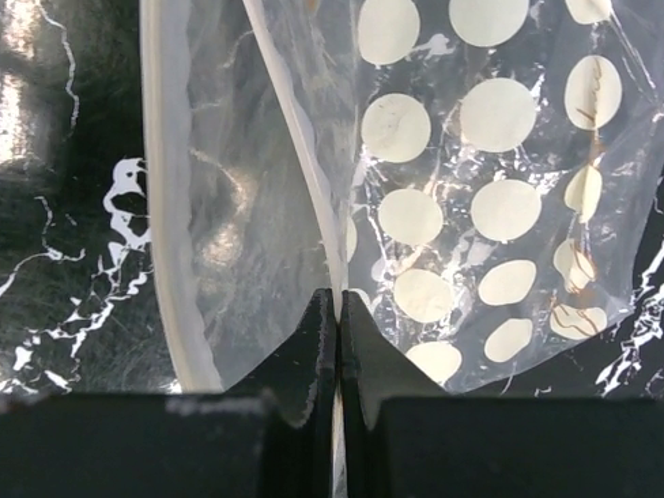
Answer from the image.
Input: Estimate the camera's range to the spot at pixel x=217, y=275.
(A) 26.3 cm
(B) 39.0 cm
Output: A
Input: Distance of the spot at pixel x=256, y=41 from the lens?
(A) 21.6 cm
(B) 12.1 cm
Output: A
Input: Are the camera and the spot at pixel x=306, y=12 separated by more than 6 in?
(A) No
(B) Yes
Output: B
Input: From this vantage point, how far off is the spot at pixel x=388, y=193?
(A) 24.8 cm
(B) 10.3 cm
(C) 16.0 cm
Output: A
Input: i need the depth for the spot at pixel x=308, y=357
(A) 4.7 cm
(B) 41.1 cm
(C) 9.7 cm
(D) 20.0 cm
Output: C
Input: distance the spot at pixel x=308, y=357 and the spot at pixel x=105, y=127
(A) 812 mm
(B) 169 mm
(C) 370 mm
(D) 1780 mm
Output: B
